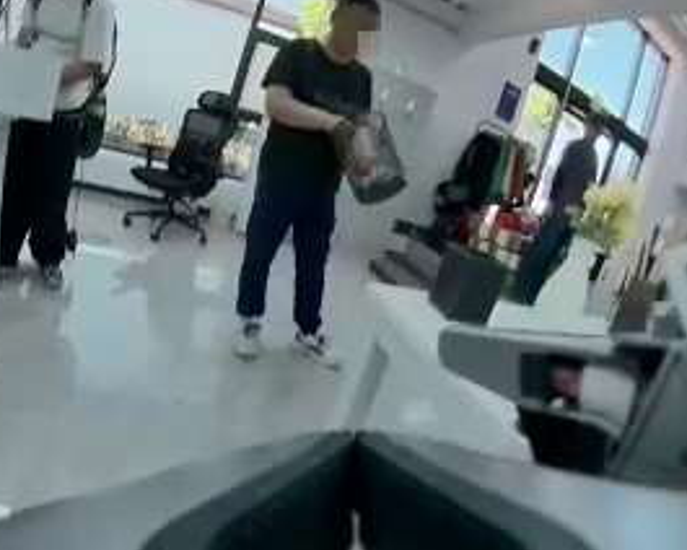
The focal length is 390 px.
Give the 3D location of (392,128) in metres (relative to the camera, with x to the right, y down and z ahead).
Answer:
(0.467, -1.377, 3.499)

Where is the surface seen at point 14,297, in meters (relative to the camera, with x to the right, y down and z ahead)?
(-1.457, 0.127, 1.447)

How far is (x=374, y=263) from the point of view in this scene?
363.1 centimetres

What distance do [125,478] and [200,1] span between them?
3.904m

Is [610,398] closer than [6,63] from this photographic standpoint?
Yes

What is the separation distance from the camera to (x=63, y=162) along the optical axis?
1502 millimetres

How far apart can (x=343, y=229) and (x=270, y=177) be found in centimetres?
225.3

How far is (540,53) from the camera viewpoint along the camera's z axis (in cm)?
412.2

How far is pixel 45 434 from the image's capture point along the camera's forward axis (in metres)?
0.947

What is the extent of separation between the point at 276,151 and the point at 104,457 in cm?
119.7

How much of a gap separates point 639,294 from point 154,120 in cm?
392.2

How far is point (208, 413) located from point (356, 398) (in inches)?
31.67

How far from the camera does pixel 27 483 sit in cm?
78.6

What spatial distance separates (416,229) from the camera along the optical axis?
437.7 centimetres

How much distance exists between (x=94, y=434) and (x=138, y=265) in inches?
54.32

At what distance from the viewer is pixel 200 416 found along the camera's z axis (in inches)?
50.27

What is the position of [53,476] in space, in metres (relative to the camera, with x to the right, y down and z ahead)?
(-0.755, 0.544, 0.845)

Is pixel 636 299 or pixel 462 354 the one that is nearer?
pixel 462 354

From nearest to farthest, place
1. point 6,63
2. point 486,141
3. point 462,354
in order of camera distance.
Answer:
point 462,354 → point 6,63 → point 486,141

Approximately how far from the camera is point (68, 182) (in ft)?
5.177

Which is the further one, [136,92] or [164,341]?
[136,92]

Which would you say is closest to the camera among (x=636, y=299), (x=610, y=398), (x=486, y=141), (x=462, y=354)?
(x=610, y=398)

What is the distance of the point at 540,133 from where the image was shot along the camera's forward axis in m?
4.661
